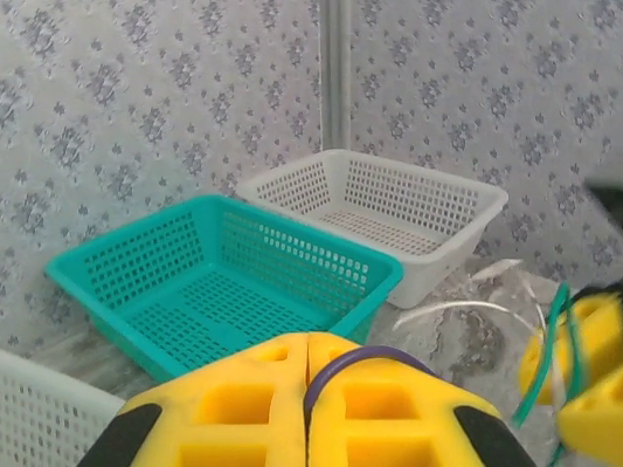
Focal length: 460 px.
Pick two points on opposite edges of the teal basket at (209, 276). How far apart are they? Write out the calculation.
Real size ≈ 31.2 cm
Edges: (86, 307), (374, 251)
Size in the image = √((374 - 86)² + (307 - 251)²) = 293 px
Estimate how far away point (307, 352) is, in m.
0.080
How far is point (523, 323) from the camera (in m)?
0.562
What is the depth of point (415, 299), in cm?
58.0
